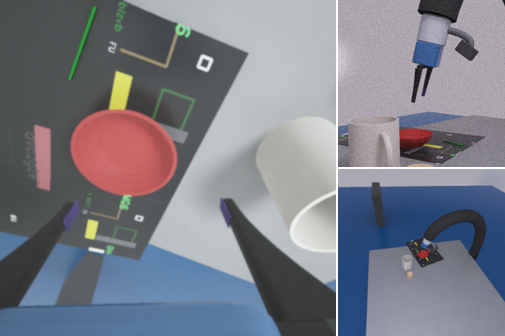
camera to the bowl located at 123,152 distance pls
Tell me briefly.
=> Close to 22.4 cm.
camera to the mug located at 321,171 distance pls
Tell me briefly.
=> Close to 15.1 cm.
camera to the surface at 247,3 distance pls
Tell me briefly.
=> Close to 15.0 cm.
